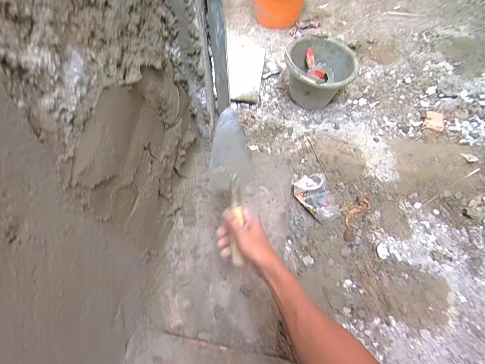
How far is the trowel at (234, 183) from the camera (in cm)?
55.3
